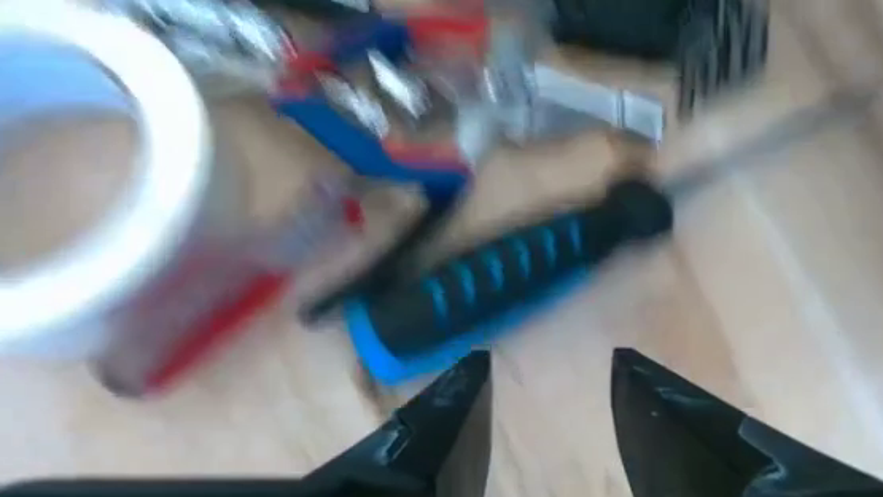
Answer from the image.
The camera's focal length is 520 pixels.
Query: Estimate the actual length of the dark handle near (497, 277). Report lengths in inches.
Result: Approximately 4.4 in.
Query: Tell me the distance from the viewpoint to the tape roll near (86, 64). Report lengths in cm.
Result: Approximately 16.8 cm.
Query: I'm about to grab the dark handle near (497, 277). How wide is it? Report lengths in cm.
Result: Approximately 2.5 cm.
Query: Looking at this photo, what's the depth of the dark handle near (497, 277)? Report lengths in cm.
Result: Approximately 16.7 cm.
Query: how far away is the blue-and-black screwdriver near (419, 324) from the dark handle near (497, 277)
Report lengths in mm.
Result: Approximately 29 mm.
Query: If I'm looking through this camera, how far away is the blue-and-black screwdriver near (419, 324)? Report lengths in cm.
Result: Approximately 16.1 cm.
